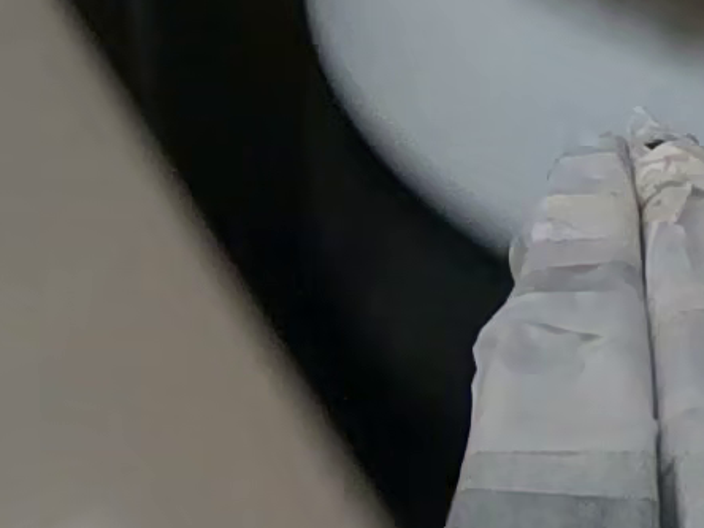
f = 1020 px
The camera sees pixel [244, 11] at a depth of 0.385 metres.
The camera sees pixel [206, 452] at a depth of 0.284 metres.
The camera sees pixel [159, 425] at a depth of 0.287 metres.
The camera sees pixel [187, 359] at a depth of 0.298 metres.
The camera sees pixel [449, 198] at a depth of 0.318 metres.
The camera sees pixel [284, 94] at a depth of 0.360 metres.
